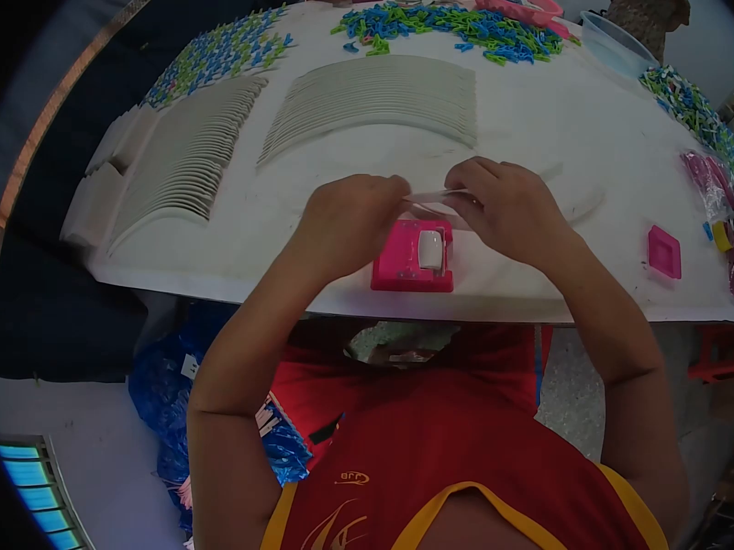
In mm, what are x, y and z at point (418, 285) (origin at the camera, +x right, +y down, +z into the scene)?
(68, 13, 369)

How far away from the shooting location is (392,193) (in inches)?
10.14

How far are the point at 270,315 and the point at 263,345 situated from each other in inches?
1.35

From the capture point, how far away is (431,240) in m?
0.375

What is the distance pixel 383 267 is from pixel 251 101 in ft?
1.730

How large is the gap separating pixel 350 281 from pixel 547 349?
42.4 centimetres

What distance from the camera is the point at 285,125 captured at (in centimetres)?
48.7

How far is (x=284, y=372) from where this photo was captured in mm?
538

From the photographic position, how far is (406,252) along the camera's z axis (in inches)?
14.68

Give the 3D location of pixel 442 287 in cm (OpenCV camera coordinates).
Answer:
(10.1, 1.7, 37.0)

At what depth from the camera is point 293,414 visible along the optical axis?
503mm

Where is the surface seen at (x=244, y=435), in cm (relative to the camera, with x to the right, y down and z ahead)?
(-14.1, 17.6, 25.5)

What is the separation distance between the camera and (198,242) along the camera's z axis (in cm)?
46.7

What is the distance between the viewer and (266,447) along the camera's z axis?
896 millimetres

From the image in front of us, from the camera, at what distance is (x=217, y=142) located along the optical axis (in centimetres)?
50.3
